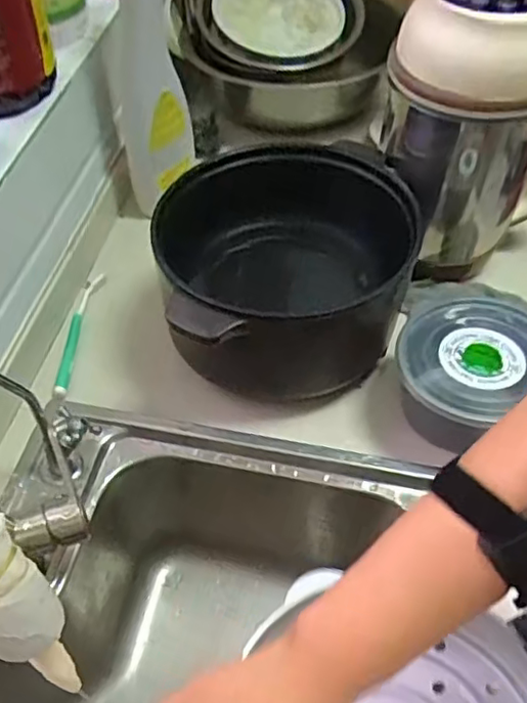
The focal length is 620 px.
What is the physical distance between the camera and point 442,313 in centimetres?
62.9

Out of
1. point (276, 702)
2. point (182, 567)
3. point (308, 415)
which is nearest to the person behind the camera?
point (276, 702)

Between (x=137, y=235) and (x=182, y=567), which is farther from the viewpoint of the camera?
(x=137, y=235)

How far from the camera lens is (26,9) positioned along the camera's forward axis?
0.664 metres

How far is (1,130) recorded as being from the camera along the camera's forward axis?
26.40 inches

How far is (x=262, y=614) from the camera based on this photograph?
0.695 metres

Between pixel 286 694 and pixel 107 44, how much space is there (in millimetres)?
749

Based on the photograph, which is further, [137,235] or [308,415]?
[137,235]

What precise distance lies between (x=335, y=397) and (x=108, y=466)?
0.240 metres

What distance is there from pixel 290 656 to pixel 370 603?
0.190ft

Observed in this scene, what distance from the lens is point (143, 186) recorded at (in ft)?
2.886

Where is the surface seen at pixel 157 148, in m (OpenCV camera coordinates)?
(-0.135, -0.231, 0.834)

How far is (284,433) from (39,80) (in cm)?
43.6

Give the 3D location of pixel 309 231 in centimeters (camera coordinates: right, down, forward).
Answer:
(4.5, -11.4, 72.3)

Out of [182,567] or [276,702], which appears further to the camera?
[182,567]

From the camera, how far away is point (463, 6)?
0.608m

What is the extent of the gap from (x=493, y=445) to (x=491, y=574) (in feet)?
0.220

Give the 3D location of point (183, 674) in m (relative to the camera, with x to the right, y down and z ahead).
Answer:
(-0.090, 0.371, 0.639)

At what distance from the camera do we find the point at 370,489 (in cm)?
58.4

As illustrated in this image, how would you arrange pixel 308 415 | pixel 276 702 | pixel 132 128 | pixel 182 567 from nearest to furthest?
pixel 276 702
pixel 308 415
pixel 182 567
pixel 132 128

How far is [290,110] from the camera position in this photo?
98.1 centimetres

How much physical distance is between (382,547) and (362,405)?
0.314 metres

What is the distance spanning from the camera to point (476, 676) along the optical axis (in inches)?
17.46
